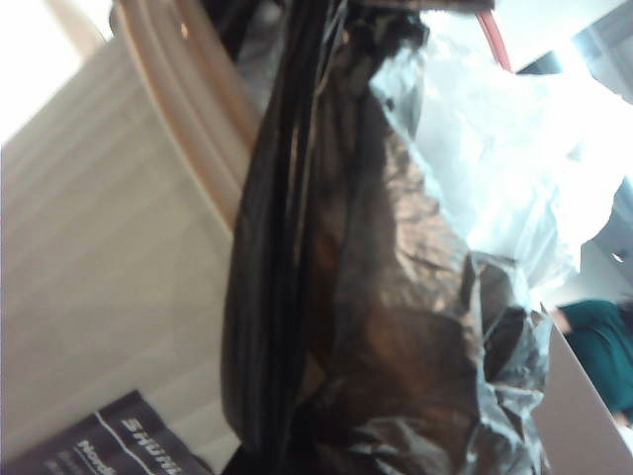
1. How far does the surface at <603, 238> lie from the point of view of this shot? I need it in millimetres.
Around 5059 mm
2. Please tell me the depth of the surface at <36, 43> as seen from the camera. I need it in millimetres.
Around 535 mm
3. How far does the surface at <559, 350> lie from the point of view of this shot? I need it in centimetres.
Around 62.2 cm
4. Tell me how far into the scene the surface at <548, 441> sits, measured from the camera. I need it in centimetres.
Around 64.4 cm
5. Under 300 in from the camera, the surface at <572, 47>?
Yes
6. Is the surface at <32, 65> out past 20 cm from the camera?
Yes
